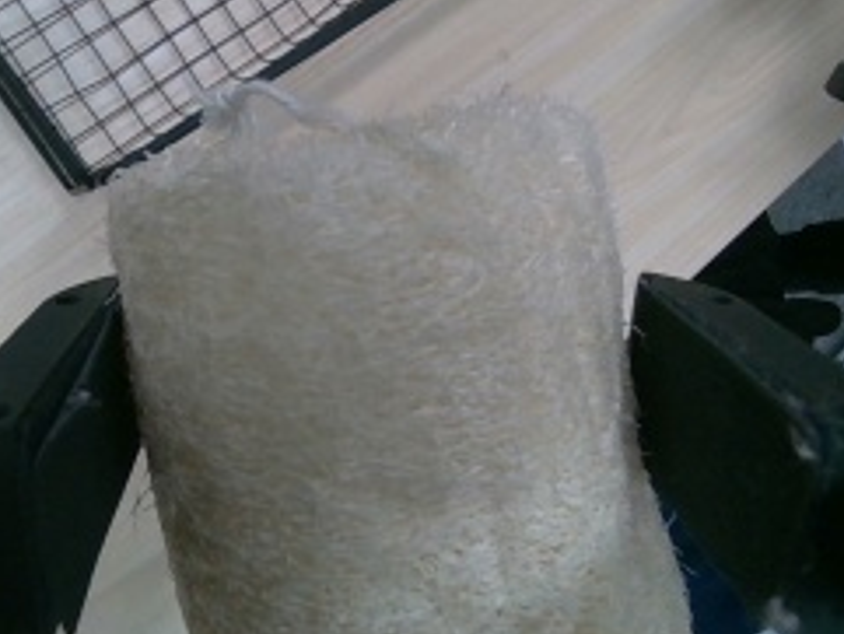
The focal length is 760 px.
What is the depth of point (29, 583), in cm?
6.8
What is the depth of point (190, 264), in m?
0.079
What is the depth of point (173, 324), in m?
0.081
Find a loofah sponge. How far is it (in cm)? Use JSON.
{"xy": [393, 418], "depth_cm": 7.6}
